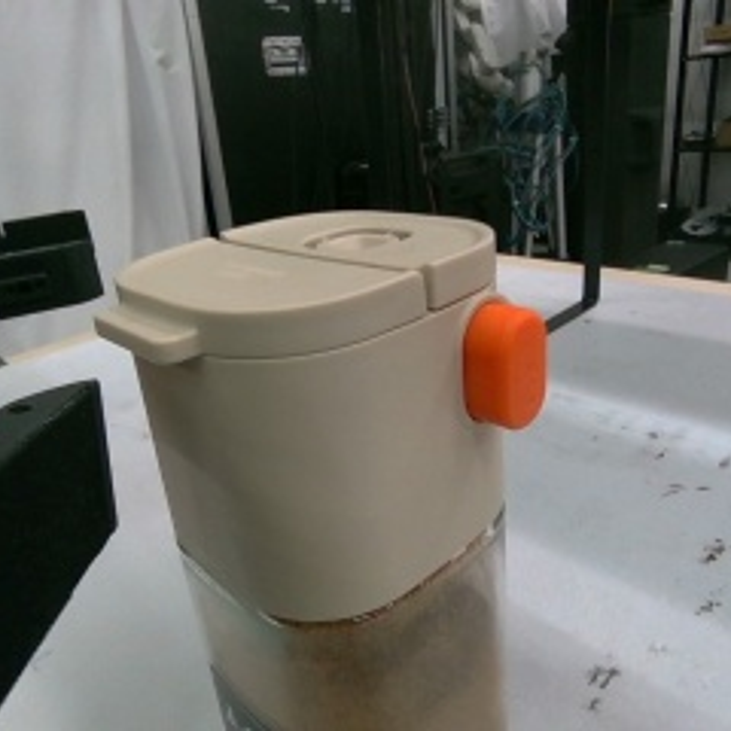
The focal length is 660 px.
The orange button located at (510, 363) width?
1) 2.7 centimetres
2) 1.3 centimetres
2

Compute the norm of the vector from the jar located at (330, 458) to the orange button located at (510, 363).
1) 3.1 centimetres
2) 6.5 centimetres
1

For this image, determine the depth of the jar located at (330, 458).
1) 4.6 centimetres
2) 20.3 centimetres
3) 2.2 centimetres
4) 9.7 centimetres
4

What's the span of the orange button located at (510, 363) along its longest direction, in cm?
1.9 centimetres

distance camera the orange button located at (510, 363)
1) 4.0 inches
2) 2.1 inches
1

